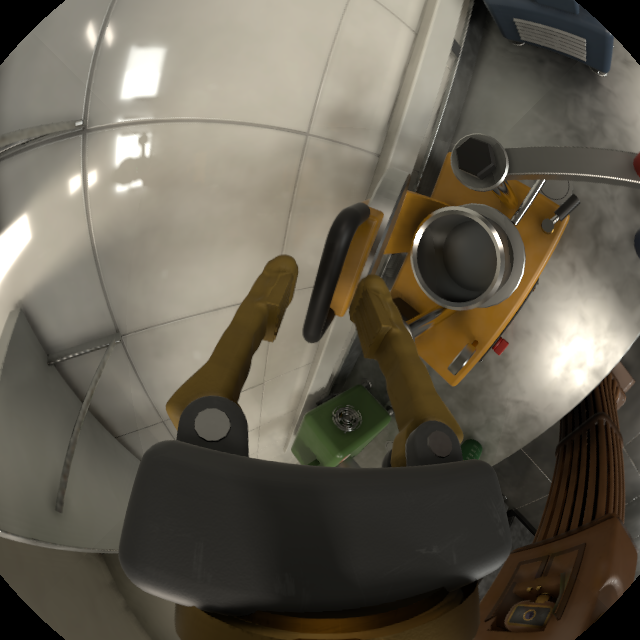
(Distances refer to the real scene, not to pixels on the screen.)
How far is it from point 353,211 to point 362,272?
0.069 meters

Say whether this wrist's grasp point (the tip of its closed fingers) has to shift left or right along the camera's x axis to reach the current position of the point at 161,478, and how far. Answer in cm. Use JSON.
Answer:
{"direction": "left", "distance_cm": 3.0}

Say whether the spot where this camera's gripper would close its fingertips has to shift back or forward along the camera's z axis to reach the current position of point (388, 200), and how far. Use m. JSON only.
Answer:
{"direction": "forward", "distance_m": 0.022}

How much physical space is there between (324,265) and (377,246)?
6.2 centimetres

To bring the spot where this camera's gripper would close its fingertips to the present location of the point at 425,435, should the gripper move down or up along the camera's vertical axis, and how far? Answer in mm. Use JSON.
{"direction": "down", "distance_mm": 52}

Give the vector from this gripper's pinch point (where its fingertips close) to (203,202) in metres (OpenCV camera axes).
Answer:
(-0.158, -0.139, 0.143)

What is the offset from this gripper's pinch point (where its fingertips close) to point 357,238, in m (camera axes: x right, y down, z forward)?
(0.021, -0.034, 0.013)

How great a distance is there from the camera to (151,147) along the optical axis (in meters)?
0.186

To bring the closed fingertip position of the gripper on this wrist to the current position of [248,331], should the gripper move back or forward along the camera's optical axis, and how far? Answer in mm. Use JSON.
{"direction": "back", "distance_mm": 50}

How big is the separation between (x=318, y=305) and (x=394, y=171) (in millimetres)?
134

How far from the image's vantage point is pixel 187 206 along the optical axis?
0.876ft

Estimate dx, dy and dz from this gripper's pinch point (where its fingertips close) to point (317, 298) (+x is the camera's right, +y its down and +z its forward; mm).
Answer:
(-4, 6, -3)

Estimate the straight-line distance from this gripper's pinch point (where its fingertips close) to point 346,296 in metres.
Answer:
0.041

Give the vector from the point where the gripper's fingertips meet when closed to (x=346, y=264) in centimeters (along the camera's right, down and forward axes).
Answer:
(1.5, -1.9, 2.5)

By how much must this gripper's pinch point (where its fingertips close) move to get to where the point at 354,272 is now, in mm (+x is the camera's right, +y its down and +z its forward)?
(20, -14, 26)

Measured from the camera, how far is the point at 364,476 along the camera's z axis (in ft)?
0.136

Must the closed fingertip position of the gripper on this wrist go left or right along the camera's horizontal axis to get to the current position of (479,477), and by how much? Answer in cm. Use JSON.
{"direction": "right", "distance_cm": 3.6}

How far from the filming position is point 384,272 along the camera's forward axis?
655mm

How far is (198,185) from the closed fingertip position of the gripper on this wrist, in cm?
25.4

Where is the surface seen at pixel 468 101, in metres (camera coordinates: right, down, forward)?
(0.375, -0.552, 0.364)
